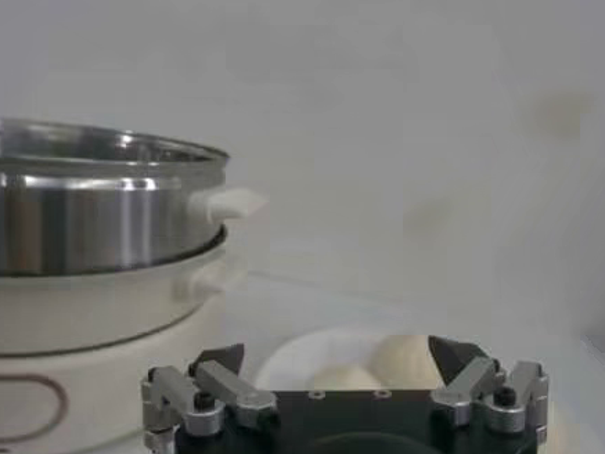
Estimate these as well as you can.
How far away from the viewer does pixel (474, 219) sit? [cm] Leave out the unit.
67.3

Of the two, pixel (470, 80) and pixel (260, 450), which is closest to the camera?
pixel (260, 450)

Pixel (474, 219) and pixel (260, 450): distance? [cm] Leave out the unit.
60.8

